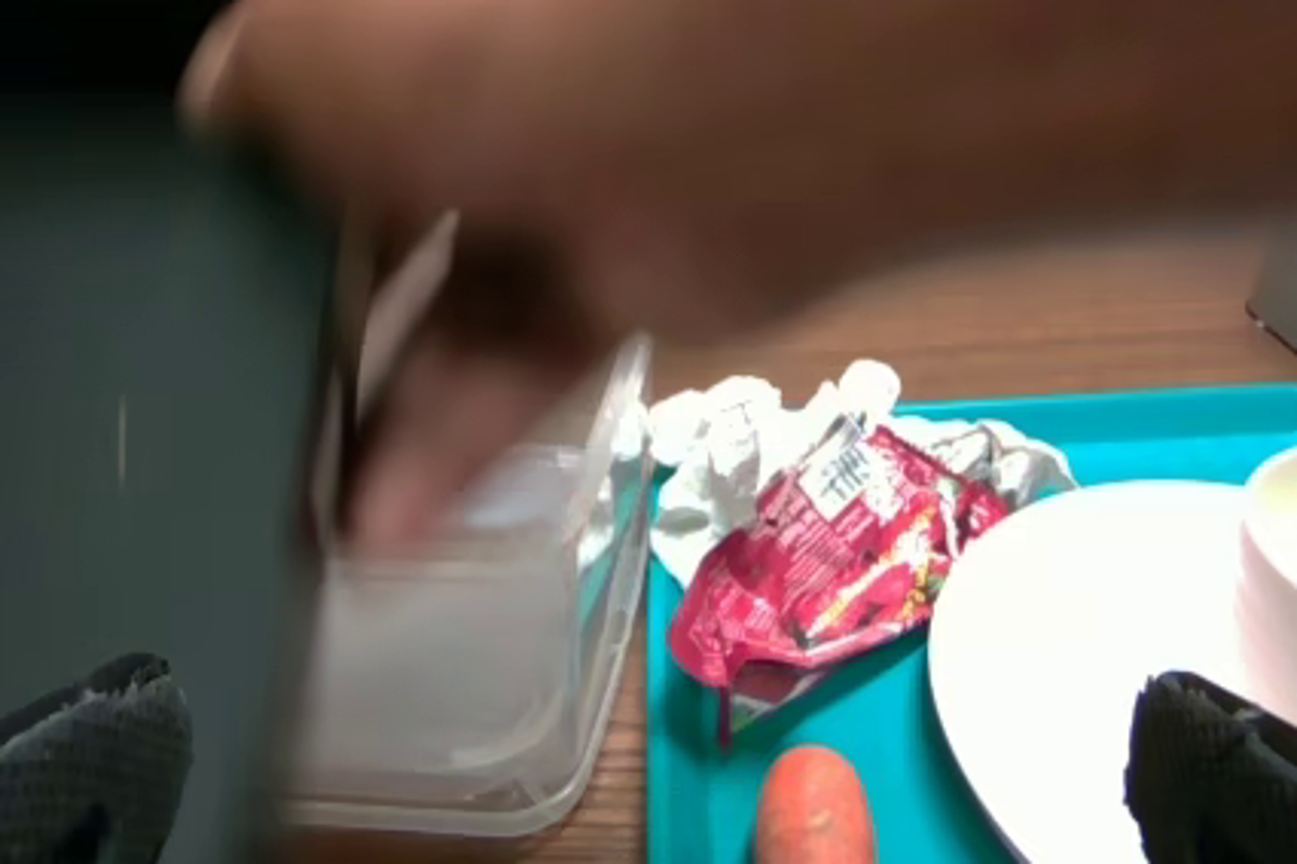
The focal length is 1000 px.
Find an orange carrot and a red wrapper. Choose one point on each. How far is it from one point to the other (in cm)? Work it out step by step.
Orange carrot: pixel (813, 831), depth ~ 23.7 cm
Red wrapper: pixel (828, 557), depth ~ 32.2 cm
Offset in the image plane ~ 5.2 cm
Depth offset = 32.2 - 23.7 = 8.5 cm
Straight-line distance = sqrt(offset in the image plane**2 + depth offset**2) = sqrt(5.2**2 + 8.5**2) = 10.0 cm
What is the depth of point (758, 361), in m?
0.476
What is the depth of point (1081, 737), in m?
0.277
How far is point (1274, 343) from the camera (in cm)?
46.4
